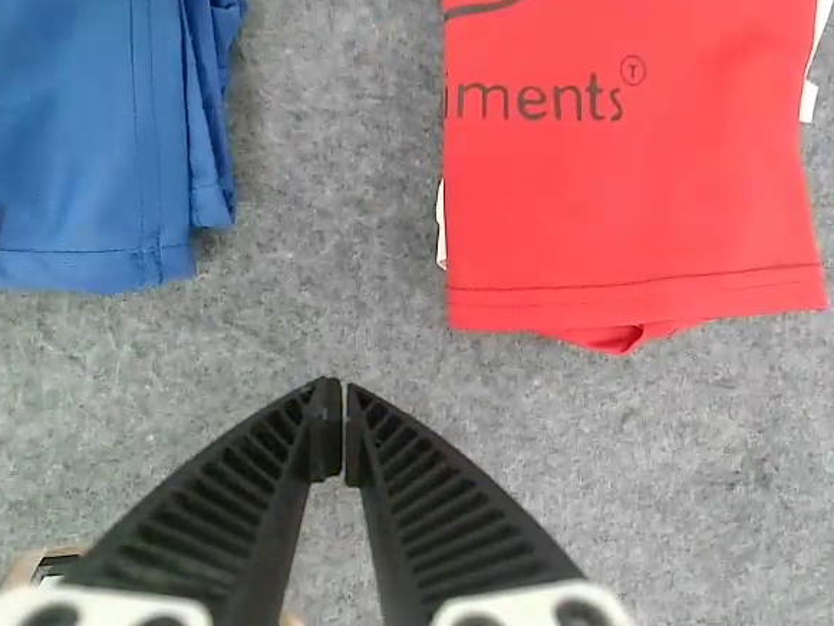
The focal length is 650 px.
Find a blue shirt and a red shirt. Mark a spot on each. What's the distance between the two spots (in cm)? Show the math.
Blue shirt: at (58, 108), depth ≈ 22.0 cm
Red shirt: at (617, 135), depth ≈ 24.3 cm
Gap in the image plane ≈ 19.8 cm
Depth gap = 24.3 - 22.0 = 2.3 cm
Distance = sqrt(gap in the image plane^2 + depth gap^2) = sqrt(19.8^2 + 2.3^2) = 19.9 cm
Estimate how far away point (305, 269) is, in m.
0.263
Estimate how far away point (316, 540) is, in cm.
27.8
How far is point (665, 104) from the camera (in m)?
0.246
